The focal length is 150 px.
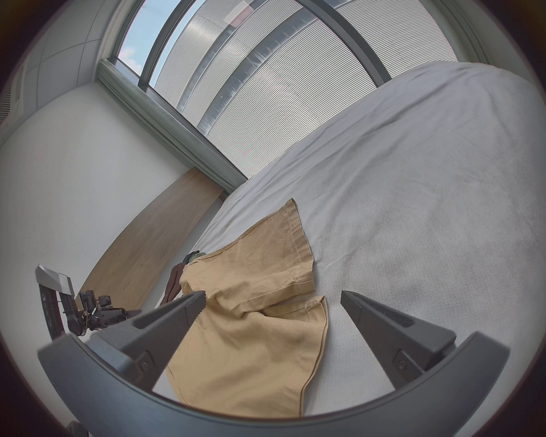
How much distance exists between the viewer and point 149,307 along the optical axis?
68.3 centimetres

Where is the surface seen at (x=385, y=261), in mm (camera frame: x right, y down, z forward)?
(108, 41, 117)

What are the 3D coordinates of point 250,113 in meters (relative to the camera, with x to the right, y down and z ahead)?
(-0.172, -0.843, 1.021)

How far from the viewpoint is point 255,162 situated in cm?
131.1

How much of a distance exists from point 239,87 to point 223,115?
28.1cm

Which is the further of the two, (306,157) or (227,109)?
(227,109)

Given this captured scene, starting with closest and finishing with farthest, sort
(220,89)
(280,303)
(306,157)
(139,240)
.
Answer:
(280,303), (306,157), (139,240), (220,89)

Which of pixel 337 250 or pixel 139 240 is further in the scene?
pixel 139 240

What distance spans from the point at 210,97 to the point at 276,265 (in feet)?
4.707

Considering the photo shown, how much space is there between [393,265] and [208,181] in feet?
5.031

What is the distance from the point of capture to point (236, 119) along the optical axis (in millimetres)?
1076

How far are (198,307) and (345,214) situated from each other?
20.5cm

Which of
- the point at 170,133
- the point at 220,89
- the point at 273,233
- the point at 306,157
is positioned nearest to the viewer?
the point at 273,233

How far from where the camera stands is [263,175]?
2.985 ft

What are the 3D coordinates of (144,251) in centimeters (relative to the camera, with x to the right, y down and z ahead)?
(-86.7, 22.0, 79.4)

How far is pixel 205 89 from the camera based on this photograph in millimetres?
929

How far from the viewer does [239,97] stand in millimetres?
946

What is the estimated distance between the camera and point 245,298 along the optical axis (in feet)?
0.615

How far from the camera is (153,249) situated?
0.836 m

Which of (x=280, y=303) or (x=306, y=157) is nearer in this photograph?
(x=280, y=303)

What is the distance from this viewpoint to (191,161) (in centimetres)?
126.5

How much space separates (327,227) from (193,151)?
1.414 metres

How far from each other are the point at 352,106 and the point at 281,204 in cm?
78.7
